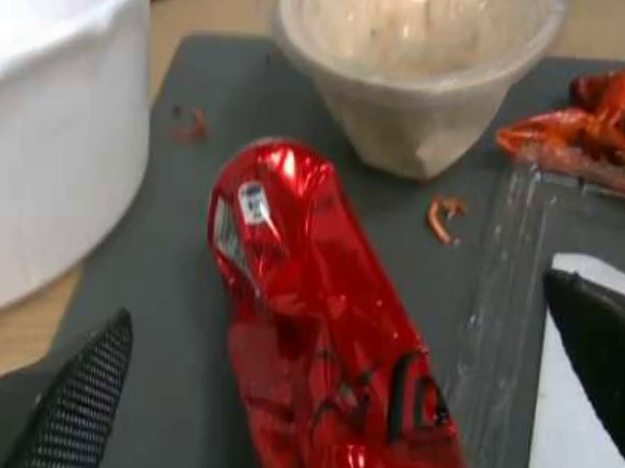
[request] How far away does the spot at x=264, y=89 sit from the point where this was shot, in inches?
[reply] Approximately 14.1 in.
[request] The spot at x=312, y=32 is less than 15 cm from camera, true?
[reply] No
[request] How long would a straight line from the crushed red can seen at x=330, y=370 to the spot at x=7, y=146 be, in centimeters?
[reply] Roughly 13.1 cm in a straight line.
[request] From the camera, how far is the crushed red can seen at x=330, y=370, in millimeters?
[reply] Roughly 147 mm from the viewpoint.
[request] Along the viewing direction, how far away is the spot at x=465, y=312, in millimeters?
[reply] The depth is 233 mm.
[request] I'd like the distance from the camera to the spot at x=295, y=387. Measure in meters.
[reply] 0.150 m or so.
